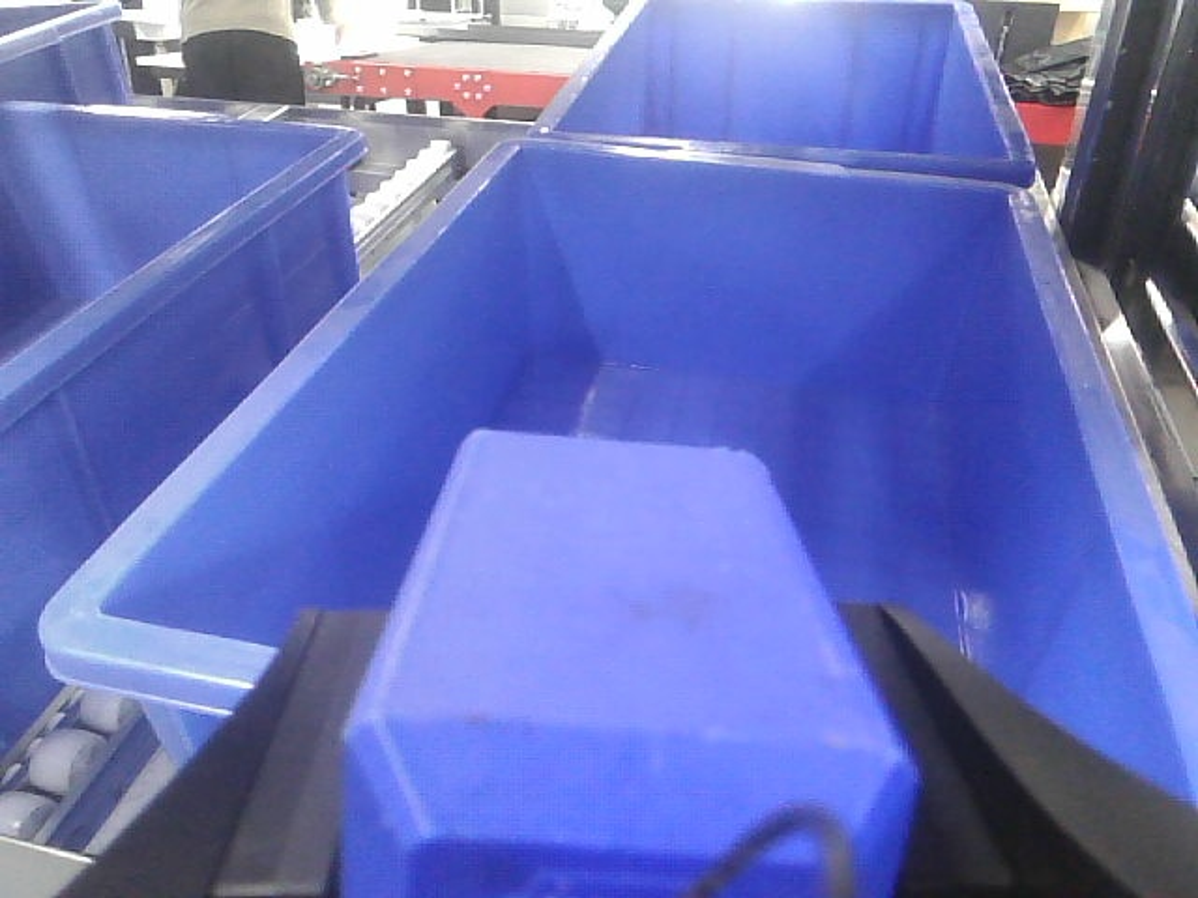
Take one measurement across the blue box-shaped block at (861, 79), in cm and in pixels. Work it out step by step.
Real size ≈ 35.9 cm
Edge pixels: (593, 52), (1007, 95)
Size in the image = √((1007 − 593)² + (95 − 52)²) = 416 px
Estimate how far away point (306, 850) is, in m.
0.071
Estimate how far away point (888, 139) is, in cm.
106.0
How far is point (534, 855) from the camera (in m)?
0.062
